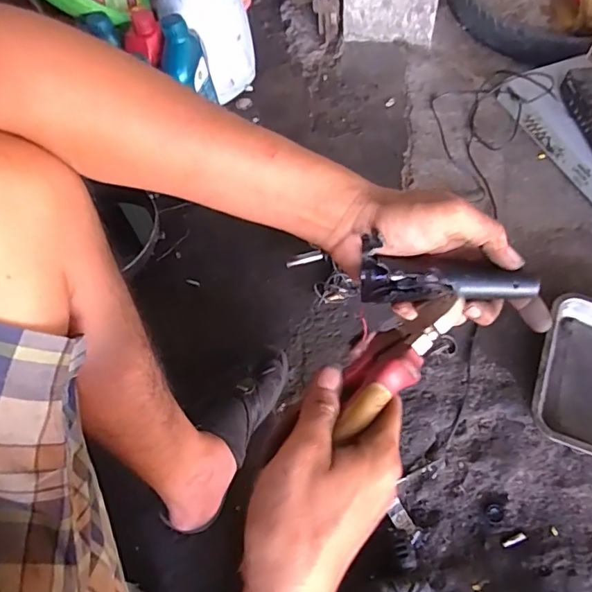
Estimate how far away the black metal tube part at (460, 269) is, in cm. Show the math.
Opposite edges: (359, 272), (539, 280)
Actual size ≈ 13.0 cm
Size in pixels = sqrt((539 - 359)^2 + (280 - 272)^2) = 180 px
Focal length ≈ 490 px
Depth = focal length * actual size / size in pixels = 490 * 13.0 / 180 = 35.4 cm
